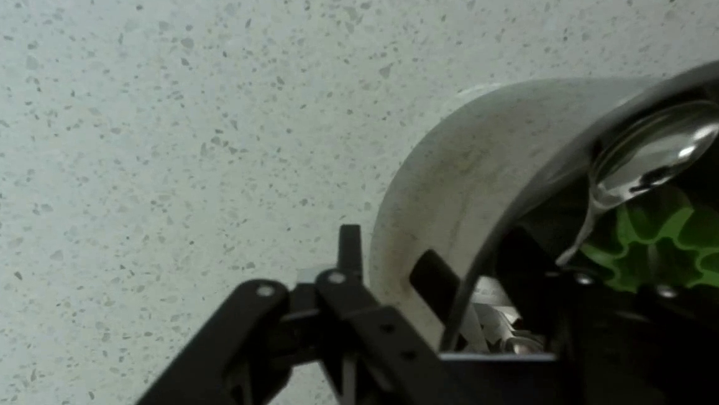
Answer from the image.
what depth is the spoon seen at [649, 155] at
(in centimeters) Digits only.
14.8
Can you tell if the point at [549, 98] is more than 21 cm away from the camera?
no
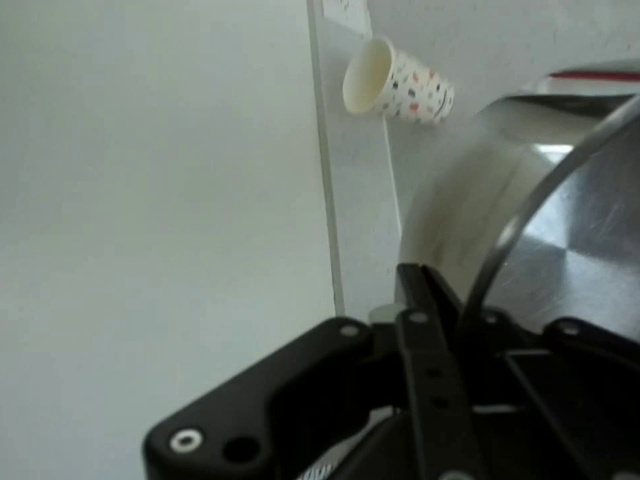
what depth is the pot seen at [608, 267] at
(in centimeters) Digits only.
19.3
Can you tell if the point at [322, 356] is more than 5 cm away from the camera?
yes
